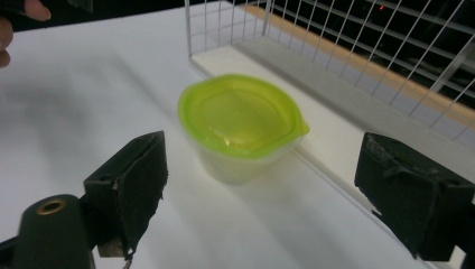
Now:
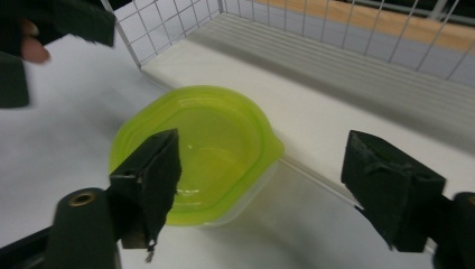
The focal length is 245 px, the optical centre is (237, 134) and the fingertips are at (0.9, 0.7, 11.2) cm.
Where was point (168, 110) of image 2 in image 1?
[223, 86]
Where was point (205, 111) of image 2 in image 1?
[251, 94]
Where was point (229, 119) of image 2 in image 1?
[268, 104]
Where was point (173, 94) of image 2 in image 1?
[228, 77]
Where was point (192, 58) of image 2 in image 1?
[235, 61]
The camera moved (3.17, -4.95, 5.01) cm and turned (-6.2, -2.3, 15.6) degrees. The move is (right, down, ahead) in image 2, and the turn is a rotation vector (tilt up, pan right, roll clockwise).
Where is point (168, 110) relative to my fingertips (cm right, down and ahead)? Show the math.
In image 1: (223, 86)
Lens distortion: small
Without the rotation = (223, 86) rotated by (6.2, 2.3, -15.6) degrees = (216, 63)
Disparity in x = 216 - 168 = 48 px
Pixels from centre = 216 - 237 = -21 px
Depth = (focal length * move right - pixels from centre * move ahead) / disparity = (245 * 3.17 - (-21) * 5.01) / 48 = (776.65 - (-105.21)) / 48 = 881.86 / 48 = 18.4 cm
Right of the camera = (x - centre x) * depth / focal length = (168 - 237) * 18.4 / 245 = -5.2 cm
Down from the camera = (y - centre y) * depth / focal length = (110 - 134) * 18.4 / 245 = -1.8 cm
From the fingertips = (right, down, depth) - fingertips = (-5.2, -1.8, 18.4) - (0.9, 0.7, 11.2) = (-6.1, -2.5, 7.2) cm
Between the fingers? no
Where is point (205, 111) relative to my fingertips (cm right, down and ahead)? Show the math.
In image 1: (251, 94)
Lens distortion: small
Without the rotation = (251, 94) rotated by (6.2, 2.3, -15.6) degrees = (246, 63)
Disparity in y = 63 - 111 = -48 px
Pixels from centre = 63 - 134 = -71 px
Depth = (focal length * move down - pixels from centre * move ahead) / disparity = (245 * (-4.95) - (-71) * 5.01) / (-48) = (-1212.75 - (-355.71)) / (-48) = -857.04 / (-48) = 17.9 cm
Right of the camera = (x - centre x) * depth / focal length = (205 - 237) * 17.9 / 245 = -2.3 cm
Down from the camera = (y - centre y) * depth / focal length = (111 - 134) * 17.9 / 245 = -1.7 cm
From the fingertips = (right, down, depth) - fingertips = (-2.3, -1.7, 17.9) - (0.9, 0.7, 11.2) = (-3.2, -2.4, 6.7) cm
Between the fingers? no
